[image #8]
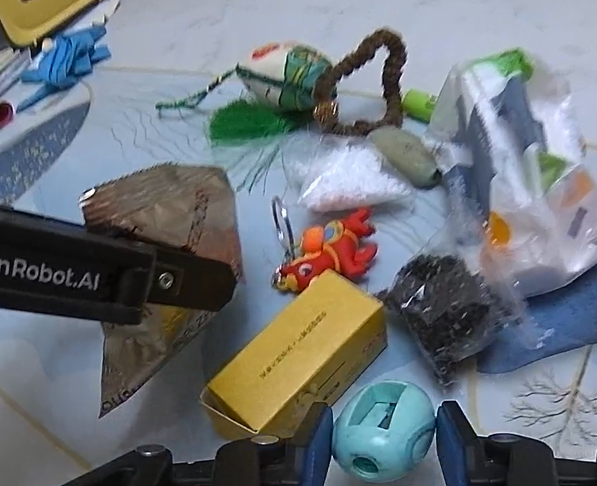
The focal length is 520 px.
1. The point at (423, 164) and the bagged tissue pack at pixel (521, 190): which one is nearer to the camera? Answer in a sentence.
Between the point at (423, 164) and the bagged tissue pack at pixel (521, 190), the lens is nearest to the bagged tissue pack at pixel (521, 190).
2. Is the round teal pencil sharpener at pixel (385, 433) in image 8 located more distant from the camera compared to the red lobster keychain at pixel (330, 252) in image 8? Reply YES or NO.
NO
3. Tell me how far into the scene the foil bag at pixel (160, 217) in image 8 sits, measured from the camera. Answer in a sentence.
The depth of the foil bag at pixel (160, 217) in image 8 is 17.2 cm.
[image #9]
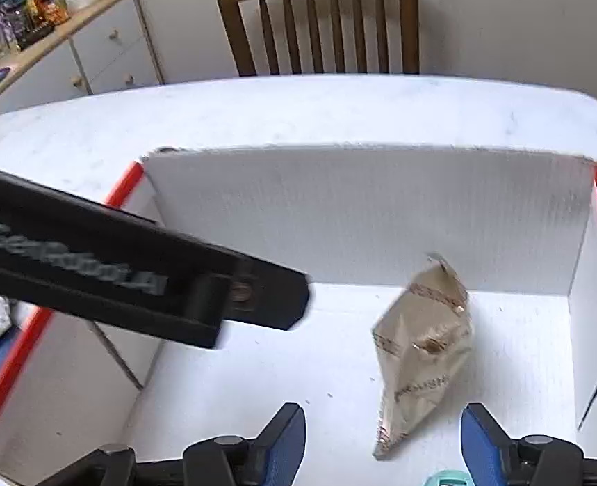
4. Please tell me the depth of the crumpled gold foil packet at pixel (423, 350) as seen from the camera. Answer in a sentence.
The crumpled gold foil packet at pixel (423, 350) has a depth from the camera of 23.8 cm.
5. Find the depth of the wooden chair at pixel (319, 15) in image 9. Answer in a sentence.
The depth at the wooden chair at pixel (319, 15) in image 9 is 112.7 cm.
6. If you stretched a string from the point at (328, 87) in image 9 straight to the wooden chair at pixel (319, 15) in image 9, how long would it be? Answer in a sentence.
The distance from the point at (328, 87) in image 9 to the wooden chair at pixel (319, 15) in image 9 is 65.6 cm.
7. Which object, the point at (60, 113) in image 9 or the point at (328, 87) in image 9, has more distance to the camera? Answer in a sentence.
Between the point at (328, 87) in image 9 and the point at (60, 113) in image 9, the one that lies farther from the camera is the point at (60, 113) in image 9.
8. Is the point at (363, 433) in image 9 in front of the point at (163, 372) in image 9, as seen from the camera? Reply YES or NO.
YES
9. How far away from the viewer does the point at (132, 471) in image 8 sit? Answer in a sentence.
The estimated depth of the point at (132, 471) in image 8 from the camera is 8.2 cm.
